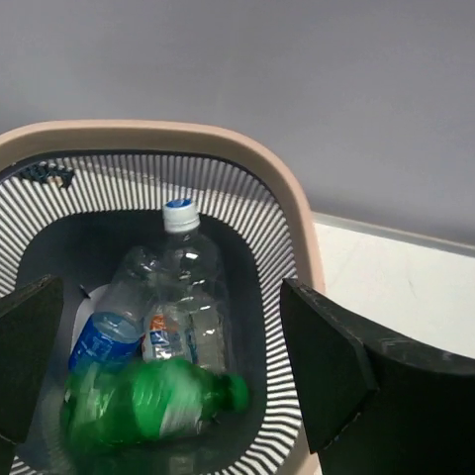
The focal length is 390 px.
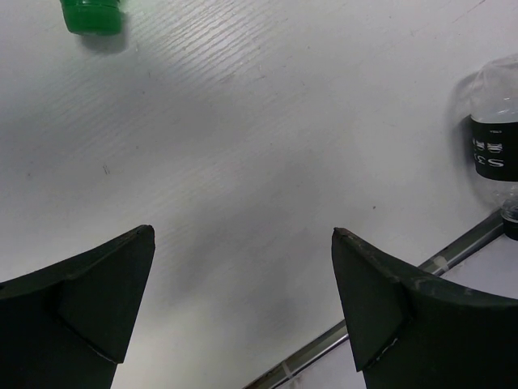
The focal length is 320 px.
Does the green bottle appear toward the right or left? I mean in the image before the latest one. left
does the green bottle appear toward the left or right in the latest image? left
